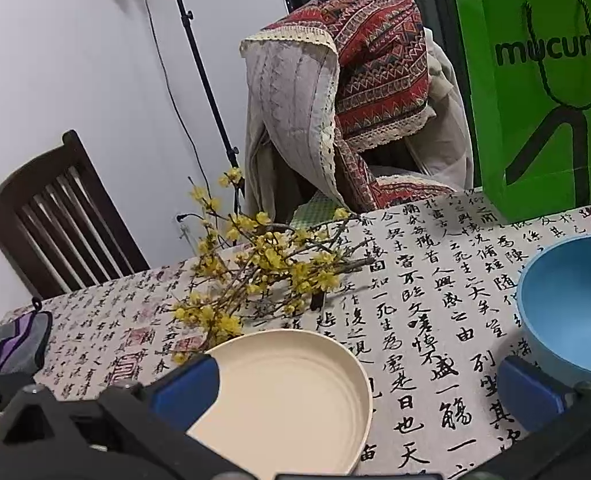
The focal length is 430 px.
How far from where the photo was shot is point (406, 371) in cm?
34.3

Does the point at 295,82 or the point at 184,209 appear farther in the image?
the point at 184,209

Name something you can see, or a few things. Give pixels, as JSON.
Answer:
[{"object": "yellow flower sprig", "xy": [267, 280]}]

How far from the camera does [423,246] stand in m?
0.497

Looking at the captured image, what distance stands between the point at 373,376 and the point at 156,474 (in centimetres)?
32.0

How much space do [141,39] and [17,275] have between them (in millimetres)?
1234

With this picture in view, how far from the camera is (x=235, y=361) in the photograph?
406mm

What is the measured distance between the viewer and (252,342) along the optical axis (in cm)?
40.6

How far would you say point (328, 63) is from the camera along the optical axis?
889mm

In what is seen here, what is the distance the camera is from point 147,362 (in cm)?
47.1

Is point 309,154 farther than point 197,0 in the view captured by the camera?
No

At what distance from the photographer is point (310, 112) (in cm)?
90.0

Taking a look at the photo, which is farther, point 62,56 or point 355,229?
point 62,56

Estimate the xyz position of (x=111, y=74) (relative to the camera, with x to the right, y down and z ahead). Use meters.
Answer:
(-0.701, -0.611, 1.404)

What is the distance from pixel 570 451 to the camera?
56mm

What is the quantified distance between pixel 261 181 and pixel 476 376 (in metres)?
0.993

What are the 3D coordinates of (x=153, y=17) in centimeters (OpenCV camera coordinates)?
(-66.0, -97.3, 163.2)

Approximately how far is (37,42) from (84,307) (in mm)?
872
